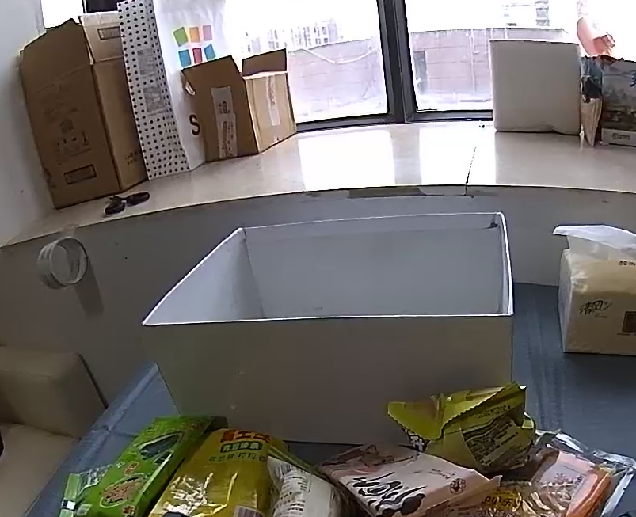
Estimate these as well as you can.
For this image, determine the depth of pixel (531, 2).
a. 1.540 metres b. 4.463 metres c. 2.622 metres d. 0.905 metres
d
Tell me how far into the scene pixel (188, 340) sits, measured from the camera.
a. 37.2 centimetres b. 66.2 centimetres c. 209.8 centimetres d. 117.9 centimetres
a
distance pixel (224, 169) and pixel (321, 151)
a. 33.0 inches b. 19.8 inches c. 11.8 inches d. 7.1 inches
d
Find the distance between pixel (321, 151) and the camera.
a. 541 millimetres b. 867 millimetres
b
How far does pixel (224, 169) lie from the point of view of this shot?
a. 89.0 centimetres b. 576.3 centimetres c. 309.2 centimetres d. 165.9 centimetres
a
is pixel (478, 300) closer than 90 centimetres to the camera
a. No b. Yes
b
